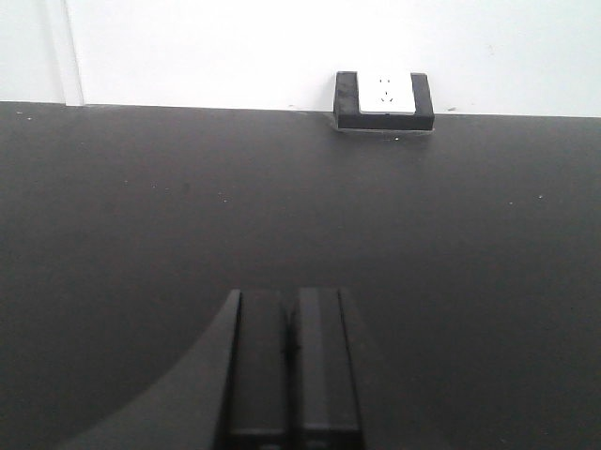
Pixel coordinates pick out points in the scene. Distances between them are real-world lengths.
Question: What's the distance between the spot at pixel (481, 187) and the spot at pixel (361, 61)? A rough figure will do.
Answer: 31 centimetres

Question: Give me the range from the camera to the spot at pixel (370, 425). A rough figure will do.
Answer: 7 centimetres

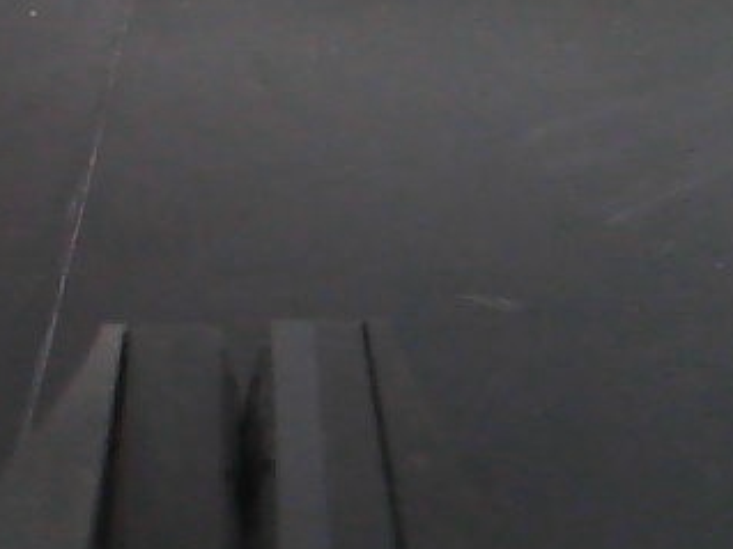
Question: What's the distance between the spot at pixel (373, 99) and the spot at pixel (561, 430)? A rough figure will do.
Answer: 21 centimetres

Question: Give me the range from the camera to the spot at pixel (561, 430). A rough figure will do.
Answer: 35 centimetres

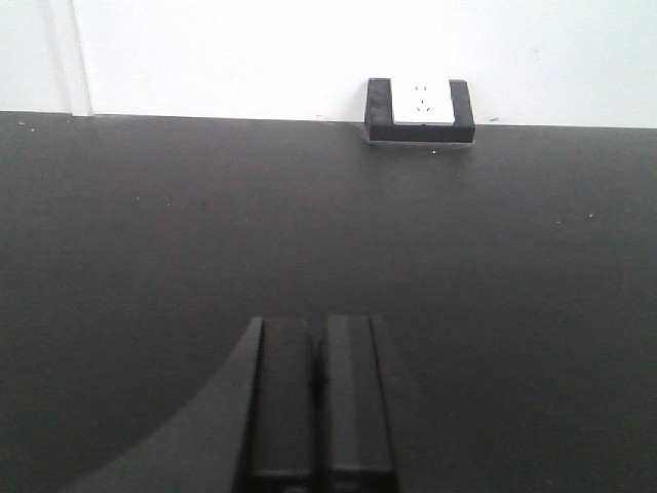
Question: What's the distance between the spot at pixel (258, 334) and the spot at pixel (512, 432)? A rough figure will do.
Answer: 23 centimetres

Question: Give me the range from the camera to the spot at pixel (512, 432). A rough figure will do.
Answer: 28 centimetres

